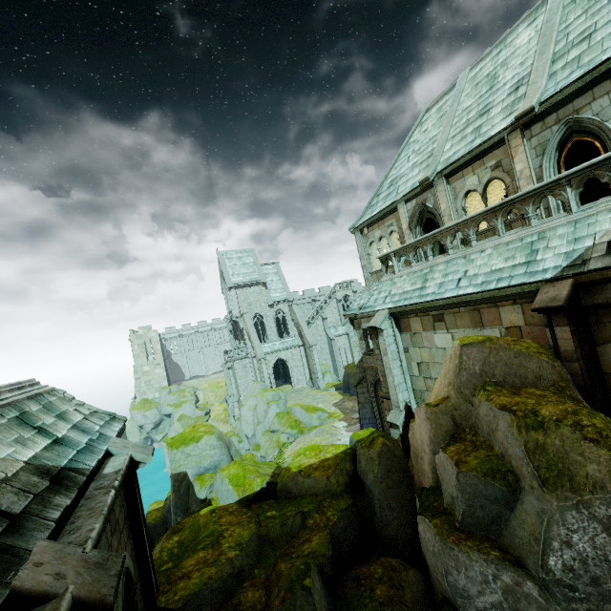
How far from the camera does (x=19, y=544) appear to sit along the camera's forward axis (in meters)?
2.89

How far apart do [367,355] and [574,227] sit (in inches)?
535

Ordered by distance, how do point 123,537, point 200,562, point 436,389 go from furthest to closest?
point 436,389 > point 200,562 > point 123,537

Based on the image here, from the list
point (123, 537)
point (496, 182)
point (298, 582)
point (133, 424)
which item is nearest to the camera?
point (123, 537)

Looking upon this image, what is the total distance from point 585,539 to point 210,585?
7024 millimetres

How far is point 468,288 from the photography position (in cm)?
984

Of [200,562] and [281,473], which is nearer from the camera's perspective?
[200,562]

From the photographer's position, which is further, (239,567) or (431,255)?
(431,255)

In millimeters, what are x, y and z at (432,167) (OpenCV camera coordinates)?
(5847, -6329, 14016)

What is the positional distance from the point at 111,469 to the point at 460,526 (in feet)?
22.8

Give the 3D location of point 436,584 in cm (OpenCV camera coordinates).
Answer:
(298, 634, 694)

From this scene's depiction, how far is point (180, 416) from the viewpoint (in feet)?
136

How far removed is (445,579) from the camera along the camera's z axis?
618 centimetres

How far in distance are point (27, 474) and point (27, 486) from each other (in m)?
0.28

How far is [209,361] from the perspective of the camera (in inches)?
2884

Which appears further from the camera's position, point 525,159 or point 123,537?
point 525,159

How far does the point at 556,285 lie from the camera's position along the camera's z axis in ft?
24.4

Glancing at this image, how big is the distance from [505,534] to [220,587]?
6.01m

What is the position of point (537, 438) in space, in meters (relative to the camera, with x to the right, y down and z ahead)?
(4.24, 2.43, 5.57)

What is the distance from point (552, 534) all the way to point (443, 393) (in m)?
3.61

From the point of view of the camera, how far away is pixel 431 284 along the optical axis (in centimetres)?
1172

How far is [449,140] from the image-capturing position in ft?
47.3

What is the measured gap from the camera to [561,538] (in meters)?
5.03
